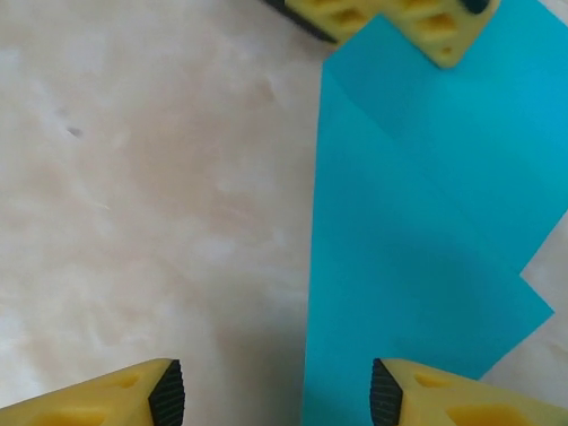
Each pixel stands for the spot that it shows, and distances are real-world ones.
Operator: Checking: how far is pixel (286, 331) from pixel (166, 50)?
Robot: About 12.1 cm.
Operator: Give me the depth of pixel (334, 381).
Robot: That's 13.2 cm.
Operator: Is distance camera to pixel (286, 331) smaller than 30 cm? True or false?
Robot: true
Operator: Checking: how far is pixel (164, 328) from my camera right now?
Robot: 14.4 cm from the camera.
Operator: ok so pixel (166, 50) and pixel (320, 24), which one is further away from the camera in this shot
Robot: Pixel (166, 50) is farther.
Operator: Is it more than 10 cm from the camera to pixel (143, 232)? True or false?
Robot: true
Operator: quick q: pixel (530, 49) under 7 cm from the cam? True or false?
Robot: false
